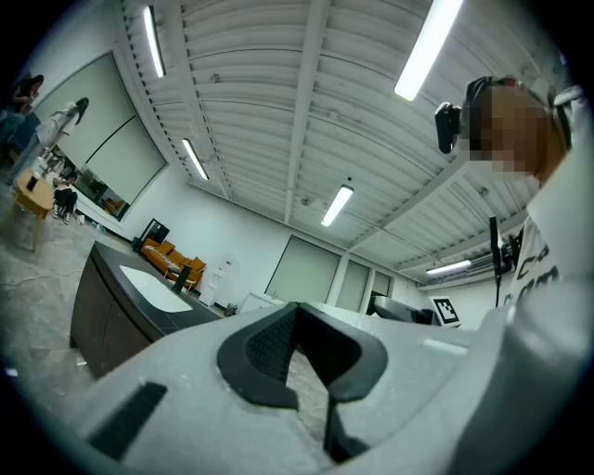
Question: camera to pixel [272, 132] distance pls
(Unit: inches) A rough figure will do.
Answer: 72 in.

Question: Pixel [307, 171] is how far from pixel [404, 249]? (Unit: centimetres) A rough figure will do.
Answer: 303 cm.

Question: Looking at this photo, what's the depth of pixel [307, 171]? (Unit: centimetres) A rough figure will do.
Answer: 229 cm.

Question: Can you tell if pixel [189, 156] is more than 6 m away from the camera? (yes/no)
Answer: No.

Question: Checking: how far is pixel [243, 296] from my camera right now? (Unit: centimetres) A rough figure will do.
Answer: 325 cm.

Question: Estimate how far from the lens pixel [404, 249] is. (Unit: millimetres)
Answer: 3057 mm.

